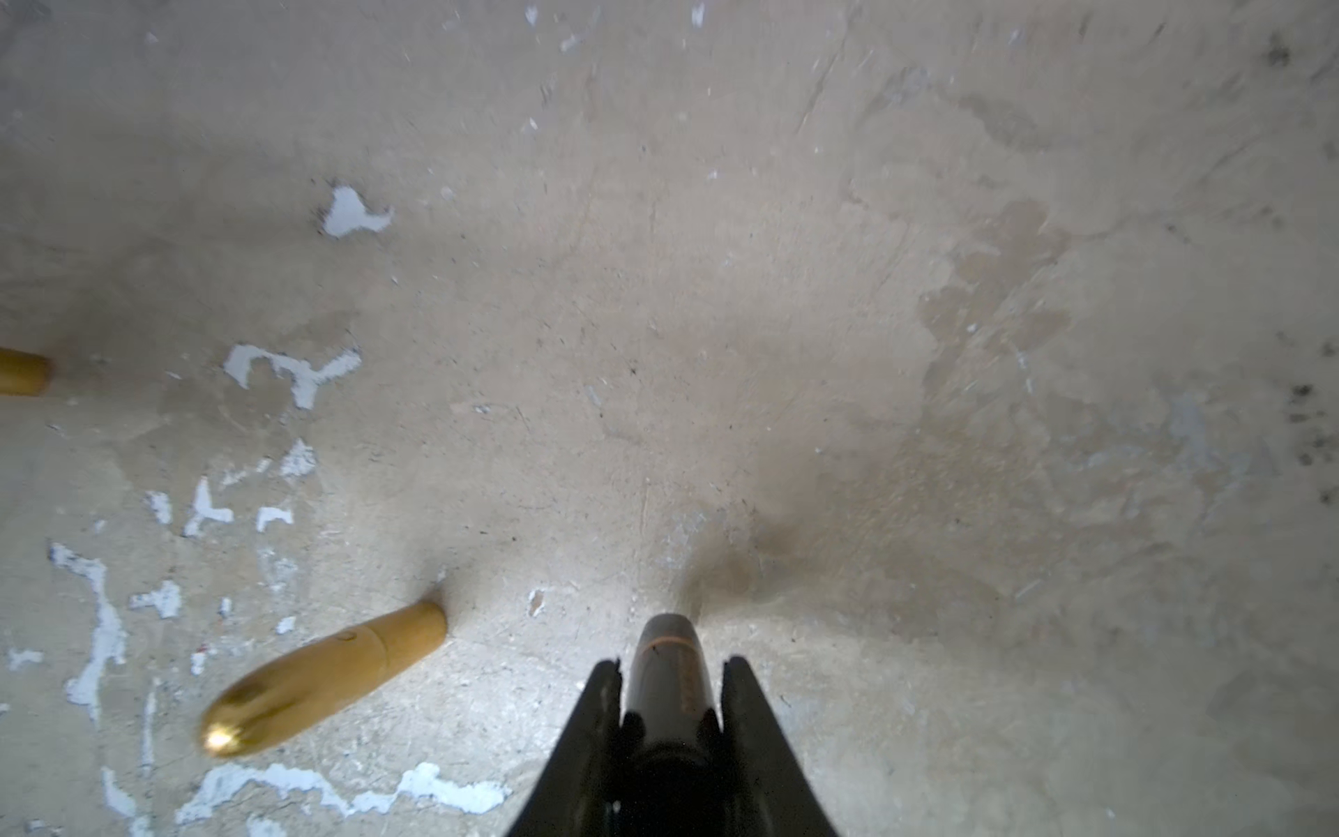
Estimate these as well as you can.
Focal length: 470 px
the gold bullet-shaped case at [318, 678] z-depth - 5 in
